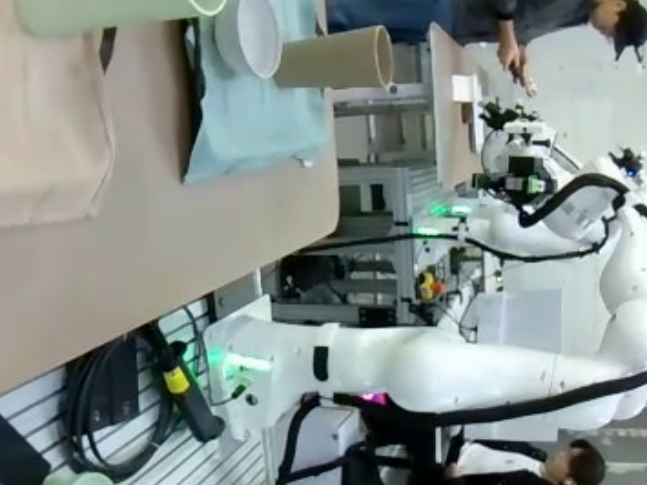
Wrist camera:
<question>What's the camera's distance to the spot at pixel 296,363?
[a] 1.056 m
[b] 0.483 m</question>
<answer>[a] 1.056 m</answer>
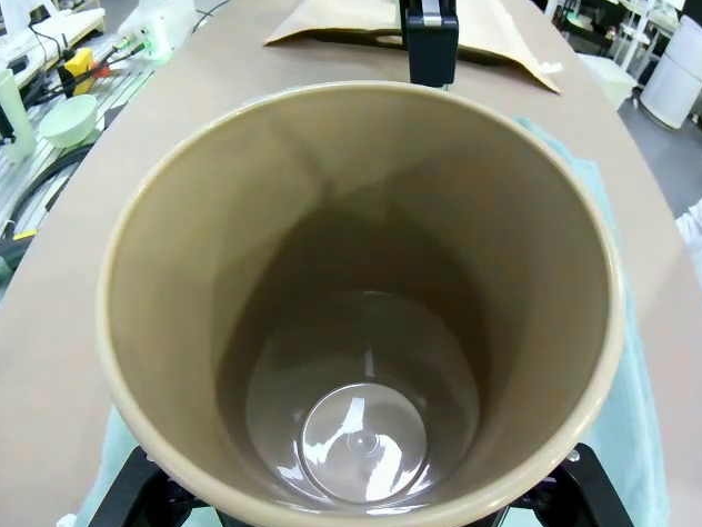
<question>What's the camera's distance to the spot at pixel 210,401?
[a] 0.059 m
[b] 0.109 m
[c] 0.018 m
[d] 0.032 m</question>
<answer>[b] 0.109 m</answer>
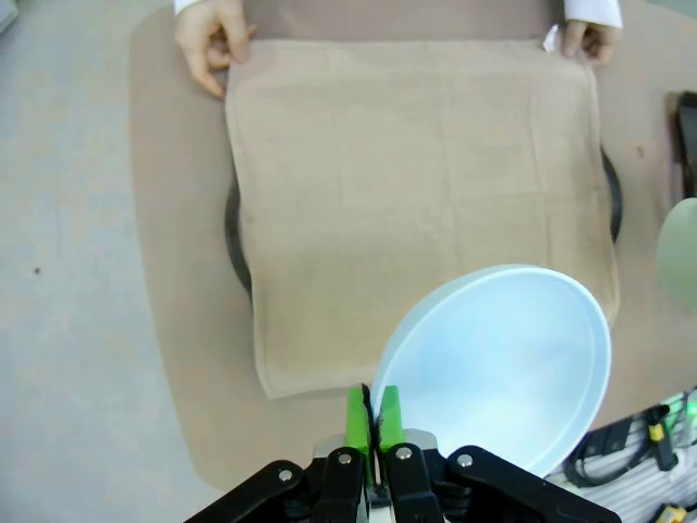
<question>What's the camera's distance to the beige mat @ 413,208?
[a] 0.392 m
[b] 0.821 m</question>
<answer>[a] 0.392 m</answer>
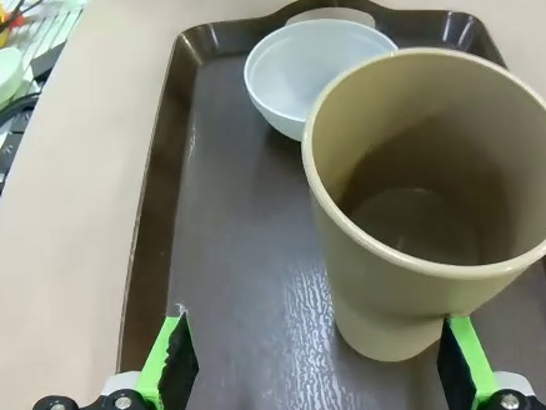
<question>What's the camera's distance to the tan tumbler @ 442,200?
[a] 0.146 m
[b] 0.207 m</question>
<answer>[b] 0.207 m</answer>
